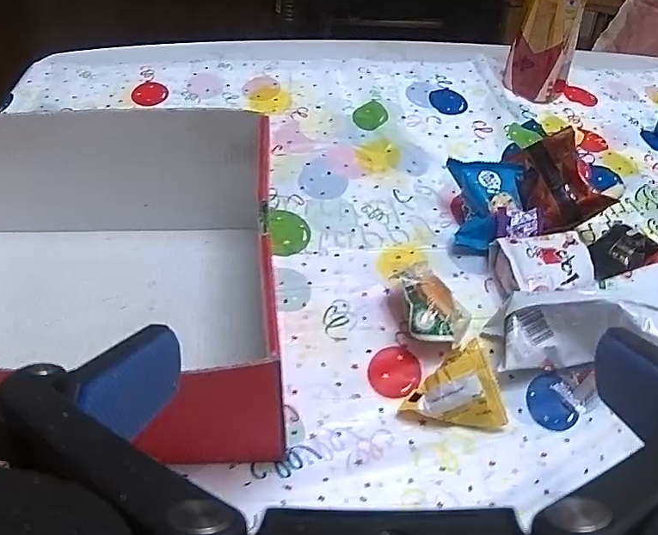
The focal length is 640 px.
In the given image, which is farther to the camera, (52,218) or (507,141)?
(507,141)

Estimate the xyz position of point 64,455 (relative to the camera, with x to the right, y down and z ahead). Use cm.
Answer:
(-3.4, 2.5, 7.5)

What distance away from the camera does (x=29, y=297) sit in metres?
0.442

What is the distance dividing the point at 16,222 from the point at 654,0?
1.034m

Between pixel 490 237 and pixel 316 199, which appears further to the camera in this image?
pixel 316 199

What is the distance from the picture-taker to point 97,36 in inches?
86.94

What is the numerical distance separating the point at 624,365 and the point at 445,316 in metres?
0.307

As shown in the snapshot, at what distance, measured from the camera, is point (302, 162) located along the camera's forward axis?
57.0cm

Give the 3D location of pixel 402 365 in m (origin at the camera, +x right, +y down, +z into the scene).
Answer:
(0.048, 0.065, 0.423)

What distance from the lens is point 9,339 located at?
415 mm

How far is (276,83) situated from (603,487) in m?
0.647

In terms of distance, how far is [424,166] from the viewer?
1.880ft

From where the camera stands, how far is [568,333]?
407 millimetres

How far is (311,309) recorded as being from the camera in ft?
1.486

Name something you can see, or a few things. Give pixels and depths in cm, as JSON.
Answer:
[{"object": "yellow triangular packet", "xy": [458, 378], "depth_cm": 37.6}, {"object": "bottle", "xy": [547, 18], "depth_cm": 60.4}, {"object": "empty red box", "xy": [61, 276], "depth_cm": 45.7}]

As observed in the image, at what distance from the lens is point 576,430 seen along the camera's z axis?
388 mm

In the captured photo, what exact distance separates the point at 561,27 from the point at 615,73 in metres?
0.185

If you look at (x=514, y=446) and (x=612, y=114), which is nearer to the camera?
(x=514, y=446)
